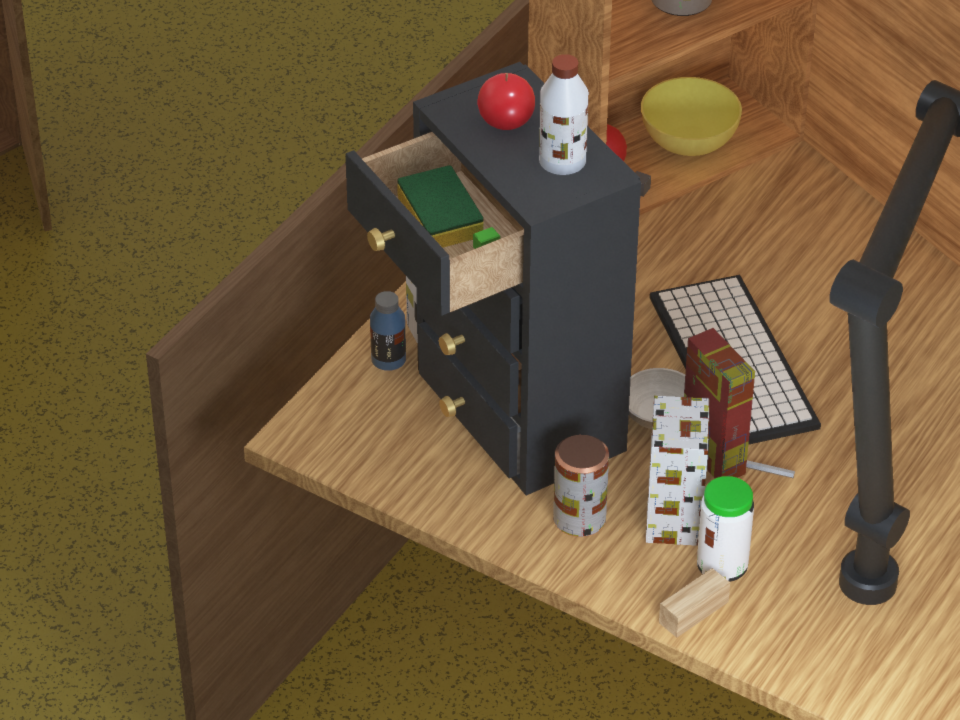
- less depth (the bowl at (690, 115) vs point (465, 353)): point (465, 353)
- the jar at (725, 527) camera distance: 3.4 metres
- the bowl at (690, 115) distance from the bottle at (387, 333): 0.7 metres
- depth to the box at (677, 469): 3.4 metres
